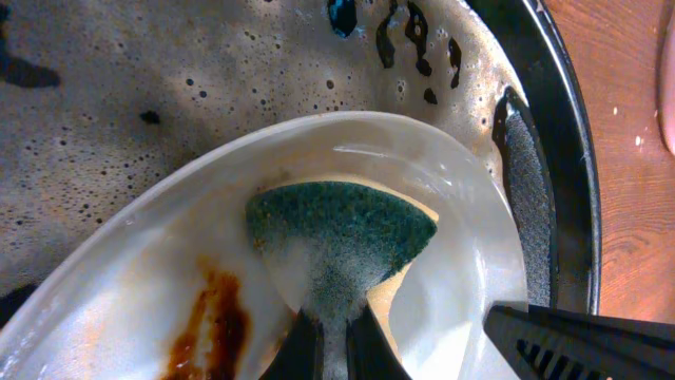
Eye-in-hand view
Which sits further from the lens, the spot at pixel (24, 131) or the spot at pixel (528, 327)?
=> Of the pair the spot at pixel (528, 327) and the spot at pixel (24, 131), the one farther out is the spot at pixel (528, 327).
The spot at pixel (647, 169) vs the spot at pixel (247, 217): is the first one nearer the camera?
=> Nope
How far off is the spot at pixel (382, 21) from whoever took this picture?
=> The camera is separated from the spot at pixel (382, 21) by 11.6 centimetres.
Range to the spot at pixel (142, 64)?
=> The distance from the camera to the spot at pixel (142, 64) is 7.8 centimetres.
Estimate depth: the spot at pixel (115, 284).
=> The spot at pixel (115, 284) sits 7.7 centimetres from the camera.
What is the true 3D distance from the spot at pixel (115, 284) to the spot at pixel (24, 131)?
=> A string stretched from the spot at pixel (115, 284) to the spot at pixel (24, 131) would measure 3.6 centimetres.
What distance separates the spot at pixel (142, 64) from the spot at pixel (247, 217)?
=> The 3D distance between the spot at pixel (142, 64) and the spot at pixel (247, 217) comes to 4.4 centimetres.
